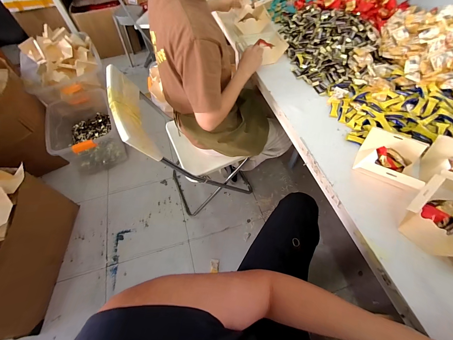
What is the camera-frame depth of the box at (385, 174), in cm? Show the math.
Edges: (354, 160), (425, 183)
Actual size across the line of sight ≈ 18.9 cm
Size in the image = √((425 - 354)² + (183 - 160)²) = 75 px
Focal length ≈ 210 px
Distance = focal length · actual size / size in the image = 210 · 18.9 / 75 = 52.9 cm
